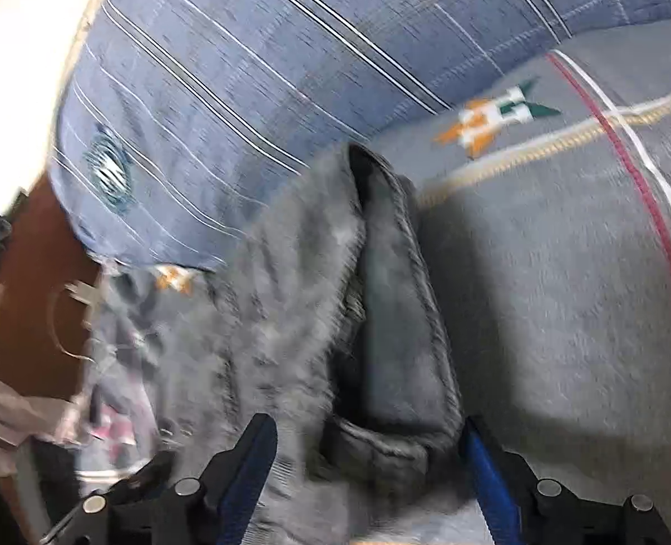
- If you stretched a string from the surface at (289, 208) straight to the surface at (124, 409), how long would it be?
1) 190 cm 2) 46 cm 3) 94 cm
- 2) 46 cm
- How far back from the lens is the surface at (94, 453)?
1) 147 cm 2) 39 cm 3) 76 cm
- 2) 39 cm
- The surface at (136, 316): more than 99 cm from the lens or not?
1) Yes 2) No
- 2) No
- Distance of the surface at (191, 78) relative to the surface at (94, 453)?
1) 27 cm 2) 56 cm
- 2) 56 cm
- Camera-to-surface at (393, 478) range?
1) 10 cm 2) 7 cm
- 1) 10 cm
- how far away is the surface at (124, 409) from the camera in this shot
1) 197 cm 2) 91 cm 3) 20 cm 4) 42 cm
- 4) 42 cm
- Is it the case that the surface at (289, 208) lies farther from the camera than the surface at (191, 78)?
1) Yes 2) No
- 2) No
